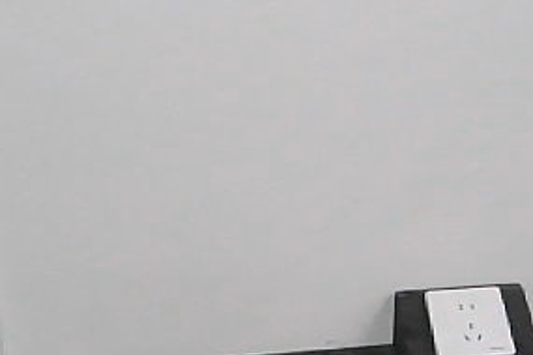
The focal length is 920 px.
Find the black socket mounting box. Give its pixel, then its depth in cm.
(460, 333), 98.4 cm
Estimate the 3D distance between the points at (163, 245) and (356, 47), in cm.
28.4
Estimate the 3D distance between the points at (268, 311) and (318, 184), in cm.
15.6
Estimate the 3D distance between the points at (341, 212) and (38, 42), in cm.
34.2
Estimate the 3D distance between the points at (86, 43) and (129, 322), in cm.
29.5
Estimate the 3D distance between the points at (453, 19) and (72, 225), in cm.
43.7
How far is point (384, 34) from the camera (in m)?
0.906
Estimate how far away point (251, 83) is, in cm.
90.6
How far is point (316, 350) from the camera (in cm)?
103.8
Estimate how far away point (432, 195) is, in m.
0.990
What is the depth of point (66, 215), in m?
0.934
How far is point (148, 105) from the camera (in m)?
0.895
